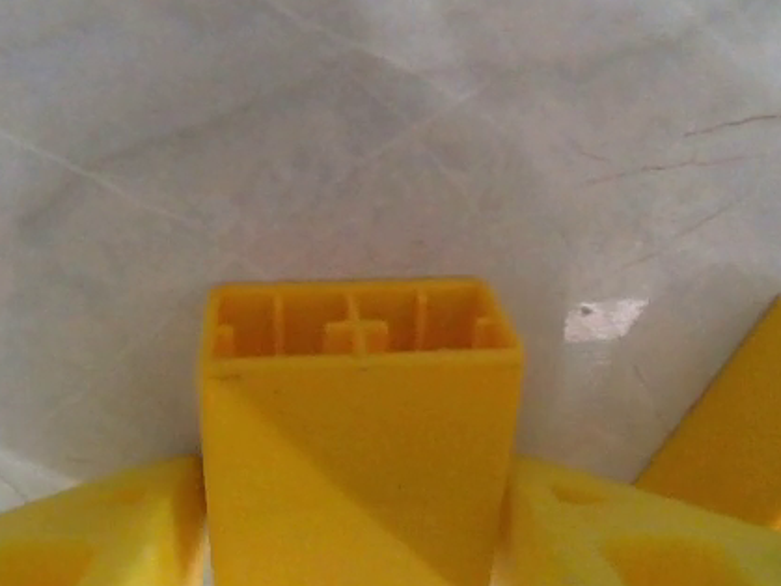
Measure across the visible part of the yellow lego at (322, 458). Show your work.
Real span ~ 3.2 cm
Opposite edges: (204, 462), (511, 454)
Span in the image = sqrt((511 - 204)**2 + (462 - 454)**2) = 307 px
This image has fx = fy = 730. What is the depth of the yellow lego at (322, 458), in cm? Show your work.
Depth = focal length * real span / span in the image = 730 * 3.2 / 307 = 7.6 cm
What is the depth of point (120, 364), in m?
0.085
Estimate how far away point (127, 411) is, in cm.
8.7
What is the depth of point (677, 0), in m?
0.074
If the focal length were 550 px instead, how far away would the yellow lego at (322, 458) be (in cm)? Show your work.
Depth = focal length * real span / span in the image = 550 * 3.2 / 307 = 5.7 cm
